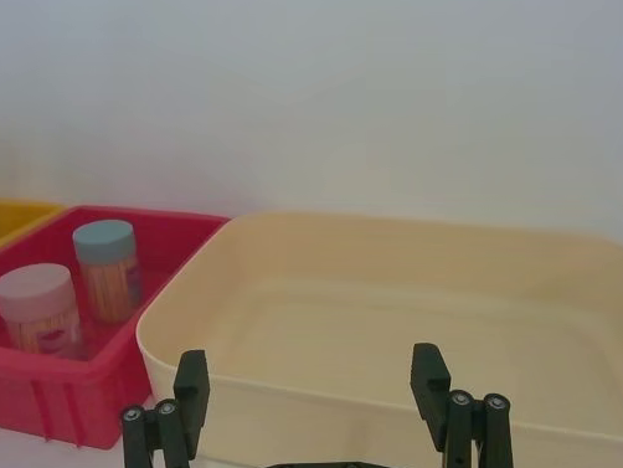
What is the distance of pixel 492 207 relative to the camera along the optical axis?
0.454 m

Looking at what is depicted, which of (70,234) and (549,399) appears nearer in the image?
(549,399)

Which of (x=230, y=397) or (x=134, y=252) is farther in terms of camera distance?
(x=134, y=252)

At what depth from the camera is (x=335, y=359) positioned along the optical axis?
395 mm

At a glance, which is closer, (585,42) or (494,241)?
(585,42)

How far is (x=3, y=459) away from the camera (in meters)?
0.290

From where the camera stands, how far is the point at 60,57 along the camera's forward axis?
46.5cm

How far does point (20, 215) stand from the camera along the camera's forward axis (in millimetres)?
505

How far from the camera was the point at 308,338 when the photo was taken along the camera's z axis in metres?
0.418

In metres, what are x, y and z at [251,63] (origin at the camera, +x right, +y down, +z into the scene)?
(-0.054, -0.151, 0.440)

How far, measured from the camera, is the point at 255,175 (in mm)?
478

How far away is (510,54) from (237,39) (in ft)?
0.749

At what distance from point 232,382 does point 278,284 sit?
0.247 m

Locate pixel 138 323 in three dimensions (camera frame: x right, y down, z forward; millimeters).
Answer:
(-107, 55, 295)

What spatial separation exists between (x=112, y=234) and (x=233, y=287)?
120 millimetres

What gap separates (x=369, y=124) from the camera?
1.456ft

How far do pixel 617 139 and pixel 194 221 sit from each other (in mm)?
378
